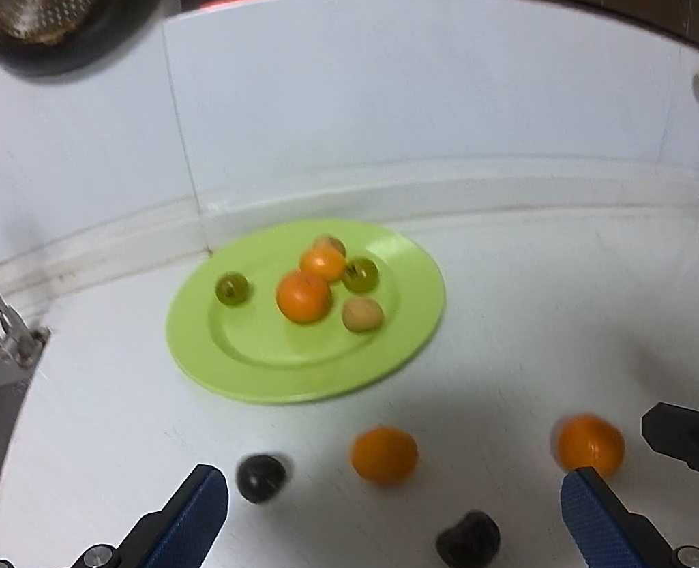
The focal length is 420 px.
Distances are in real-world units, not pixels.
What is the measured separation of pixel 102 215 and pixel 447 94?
37.7 cm

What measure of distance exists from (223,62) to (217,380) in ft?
0.92

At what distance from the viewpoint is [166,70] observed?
0.33 metres

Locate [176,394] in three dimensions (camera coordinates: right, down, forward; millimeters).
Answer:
(-127, 75, 278)

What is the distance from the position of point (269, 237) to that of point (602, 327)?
1.031 feet

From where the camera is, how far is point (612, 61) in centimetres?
37.2

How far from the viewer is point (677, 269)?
359 mm

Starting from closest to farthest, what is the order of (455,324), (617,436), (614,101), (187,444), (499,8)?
(617,436) → (187,444) → (455,324) → (499,8) → (614,101)

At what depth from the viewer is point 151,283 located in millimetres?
403

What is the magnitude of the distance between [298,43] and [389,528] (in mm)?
386

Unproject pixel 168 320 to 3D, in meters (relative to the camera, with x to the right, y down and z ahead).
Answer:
(-0.146, 0.025, 0.314)

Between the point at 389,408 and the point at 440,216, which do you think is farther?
the point at 440,216

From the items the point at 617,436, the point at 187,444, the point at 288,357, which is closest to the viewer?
the point at 617,436

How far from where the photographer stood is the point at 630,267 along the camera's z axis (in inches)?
14.28

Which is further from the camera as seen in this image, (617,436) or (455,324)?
(455,324)

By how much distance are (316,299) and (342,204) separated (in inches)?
6.22

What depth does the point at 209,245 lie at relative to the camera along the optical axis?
428mm

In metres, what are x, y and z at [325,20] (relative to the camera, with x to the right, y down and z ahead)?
(-0.028, -0.244, 0.330)

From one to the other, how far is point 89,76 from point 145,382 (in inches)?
11.54

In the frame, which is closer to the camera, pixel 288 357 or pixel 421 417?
pixel 421 417

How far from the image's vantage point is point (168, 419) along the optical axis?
10.26 inches

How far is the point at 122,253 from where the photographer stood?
411mm

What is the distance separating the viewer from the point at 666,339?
0.910ft
